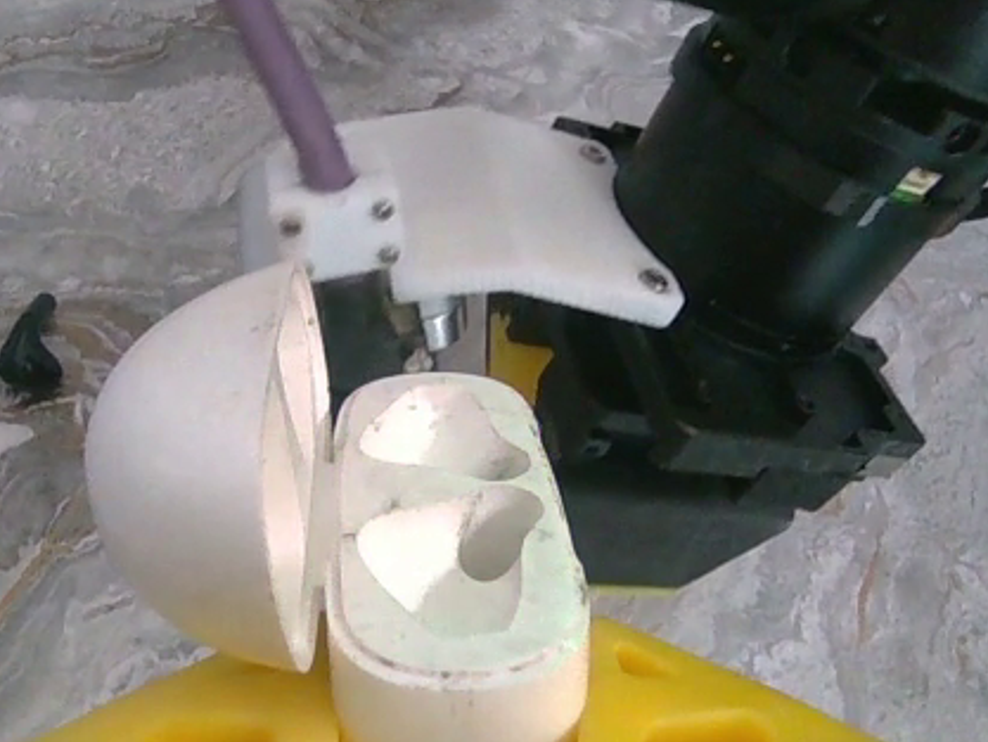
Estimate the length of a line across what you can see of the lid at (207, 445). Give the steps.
Physical size ≈ 2.8 cm
Edges: (202, 297), (214, 646)
Size in pixels = sqrt((214 - 202)^2 + (646 - 297)^2) = 349 px
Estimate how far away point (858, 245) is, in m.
0.162
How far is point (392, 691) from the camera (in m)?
0.063
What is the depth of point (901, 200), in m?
0.155
